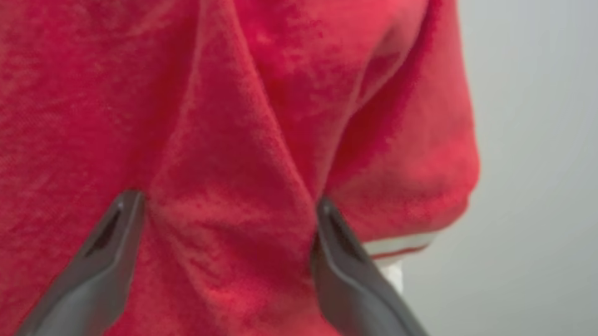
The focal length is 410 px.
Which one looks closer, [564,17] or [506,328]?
[564,17]

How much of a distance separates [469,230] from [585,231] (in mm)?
142

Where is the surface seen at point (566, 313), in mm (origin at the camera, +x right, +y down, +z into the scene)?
(394, 218, 659)

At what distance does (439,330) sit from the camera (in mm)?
739

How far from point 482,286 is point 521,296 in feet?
0.177

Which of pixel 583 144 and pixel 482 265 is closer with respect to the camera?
pixel 583 144

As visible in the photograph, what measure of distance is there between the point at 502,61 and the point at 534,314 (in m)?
0.389

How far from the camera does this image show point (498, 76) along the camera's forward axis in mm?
585

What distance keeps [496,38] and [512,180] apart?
196 mm

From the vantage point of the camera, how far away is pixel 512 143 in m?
0.607

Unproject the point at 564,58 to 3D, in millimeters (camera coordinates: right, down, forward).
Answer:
(321, -134, 557)

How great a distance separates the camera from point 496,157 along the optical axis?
0.620m

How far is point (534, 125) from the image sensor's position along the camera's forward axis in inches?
23.30

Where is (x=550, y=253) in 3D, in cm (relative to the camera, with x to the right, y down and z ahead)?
(35.5, 12.3, 63.9)

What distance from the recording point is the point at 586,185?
23.39 inches

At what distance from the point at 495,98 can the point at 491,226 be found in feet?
0.624

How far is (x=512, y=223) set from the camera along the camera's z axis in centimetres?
64.2

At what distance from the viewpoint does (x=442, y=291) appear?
2.349 ft

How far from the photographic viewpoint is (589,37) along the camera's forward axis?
0.541 metres

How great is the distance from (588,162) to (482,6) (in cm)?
24.4
